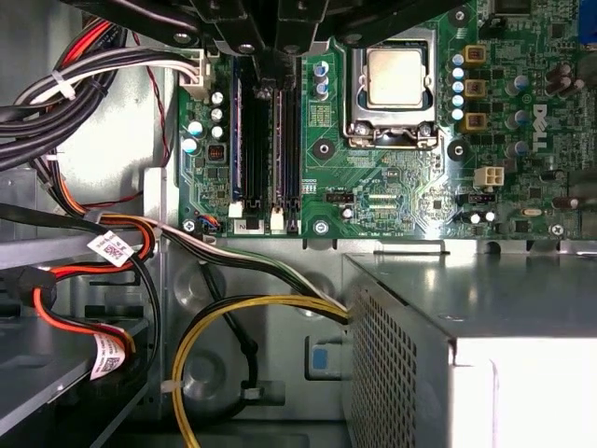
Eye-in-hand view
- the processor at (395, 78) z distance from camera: 20 cm
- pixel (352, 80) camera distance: 20 cm
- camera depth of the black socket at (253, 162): 19 cm
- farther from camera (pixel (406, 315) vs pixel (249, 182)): Pixel (249, 182)
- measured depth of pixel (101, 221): 18 cm
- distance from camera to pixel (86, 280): 21 cm
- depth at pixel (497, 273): 14 cm
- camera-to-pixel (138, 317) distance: 21 cm
